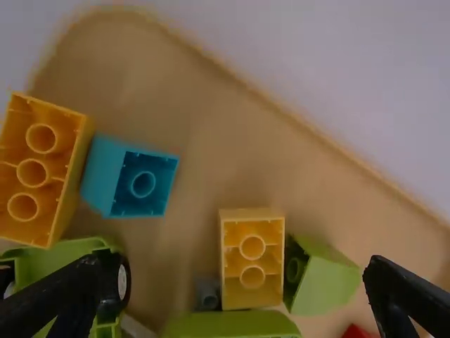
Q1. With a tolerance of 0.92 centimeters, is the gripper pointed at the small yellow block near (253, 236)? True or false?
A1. false

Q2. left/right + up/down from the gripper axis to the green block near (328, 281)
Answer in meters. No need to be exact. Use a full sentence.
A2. The in-plane displacement from the gripper axis to the green block near (328, 281) amounts to 0.05 meters to the right and 0.04 meters down.

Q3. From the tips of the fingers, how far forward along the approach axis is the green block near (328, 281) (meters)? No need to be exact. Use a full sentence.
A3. The green block near (328, 281) lies ahead of the gripper tips, along the gripper axis, by 0.03 meters.

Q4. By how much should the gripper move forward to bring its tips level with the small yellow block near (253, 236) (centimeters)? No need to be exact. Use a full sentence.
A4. The small yellow block near (253, 236) lies ahead of the gripper tips, along the gripper axis, by 4 centimeters.

